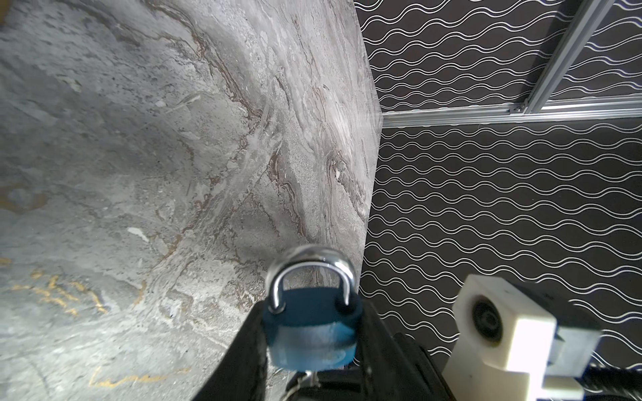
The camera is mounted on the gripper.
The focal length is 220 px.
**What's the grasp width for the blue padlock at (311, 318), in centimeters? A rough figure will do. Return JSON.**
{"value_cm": 4}

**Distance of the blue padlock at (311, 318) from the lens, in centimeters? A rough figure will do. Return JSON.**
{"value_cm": 8}

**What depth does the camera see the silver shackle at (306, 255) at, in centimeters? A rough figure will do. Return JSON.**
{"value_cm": 7}

